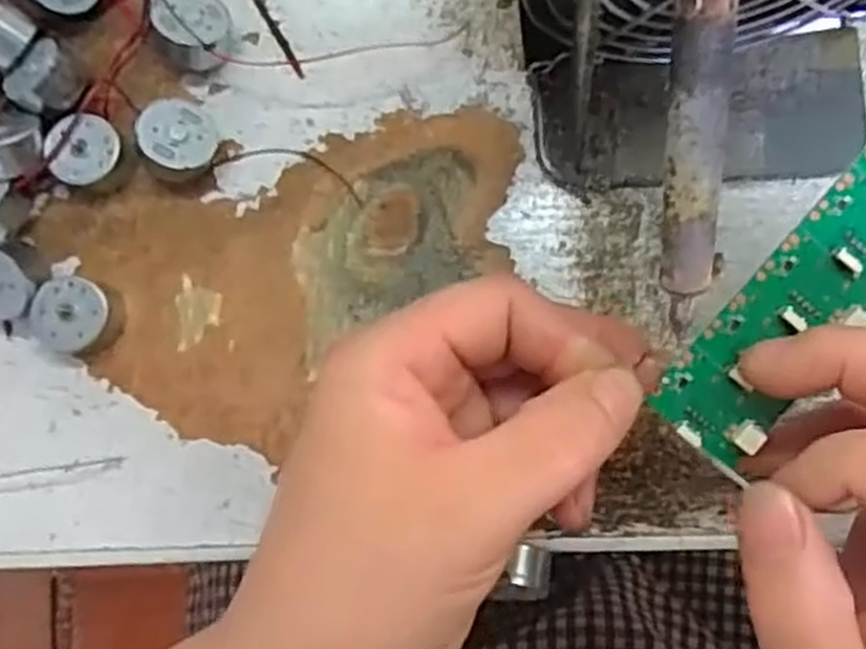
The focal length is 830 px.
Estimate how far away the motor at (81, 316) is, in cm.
26.8
